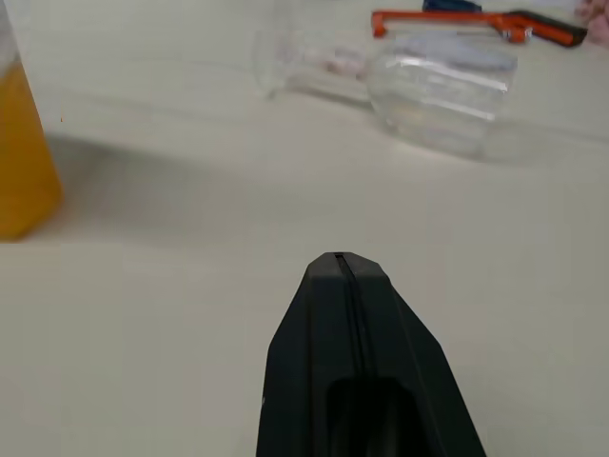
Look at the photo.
[request] Is the spot at pixel (x=343, y=339) less than 1 inch from the camera?
a) Yes b) No
[reply] b)
[request] Is the spot at pixel (x=373, y=30) less than 9.6 inches from the camera?
a) Yes b) No
[reply] b)
[request] Is the spot at pixel (x=486, y=83) less than 7 inches from the camera?
a) No b) Yes
[reply] a)
[request] Is the spot at pixel (x=273, y=352) less than 3.5 inches from the camera?
a) No b) Yes
[reply] b)
[request] Is the spot at pixel (x=14, y=221) less than 10 inches from the camera?
a) Yes b) No
[reply] a)
[request] Is the spot at pixel (x=295, y=321) less than 2 inches from the camera?
a) Yes b) No
[reply] b)
[request] How far away from the viewer does the spot at pixel (x=17, y=255) sit?
a) 4.8 inches b) 7.4 inches
[reply] b)
